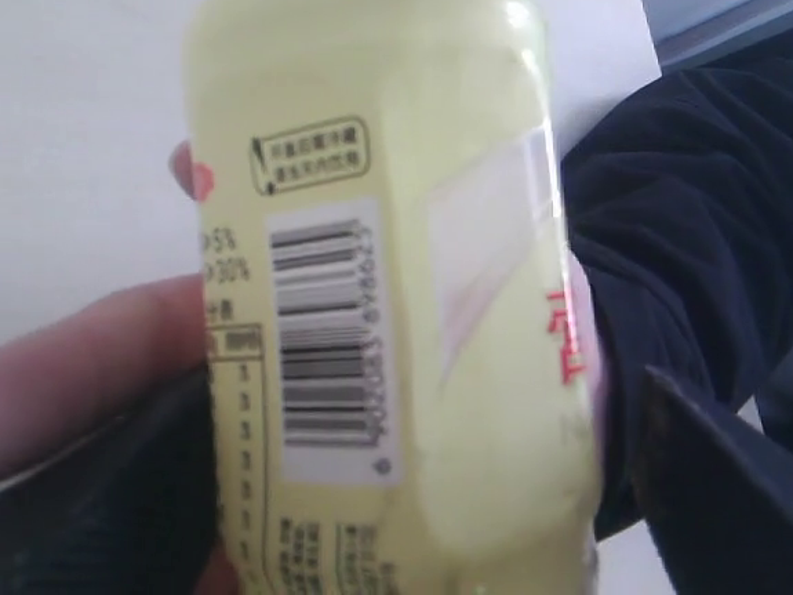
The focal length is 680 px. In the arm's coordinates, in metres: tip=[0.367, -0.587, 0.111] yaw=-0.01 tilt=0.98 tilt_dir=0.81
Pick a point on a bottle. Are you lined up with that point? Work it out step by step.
Bottle: at (402, 278)
Going straight down, the gripper lands at: (151, 424)
Error right in the picture ≈ -0.035 m, after correcting for the viewing angle (in raw pixels, the point is right of the landing spot)
Error up in the picture ≈ 0.015 m
Picture right, in the arm's axes = (cos(yaw), sin(yaw)) = (cos(-0.01), sin(-0.01)) = (1.000, -0.010)
Picture up, in the arm's axes = (-sin(yaw), cos(yaw)) = (0.010, 1.000)
Move = error right × picture right + error up × picture up = -0.035 × (1.000, -0.010) + 0.015 × (0.010, 1.000) = (-0.035, 0.015) m
Goal = tip + move = (0.367, -0.587) + (-0.035, 0.015) = (0.332, -0.572) m
Distance to move = √((-0.035)² + 0.015²) = 0.038 m
Lined up (within 0.02 m)? 0.038 ≥ 0.02, so no
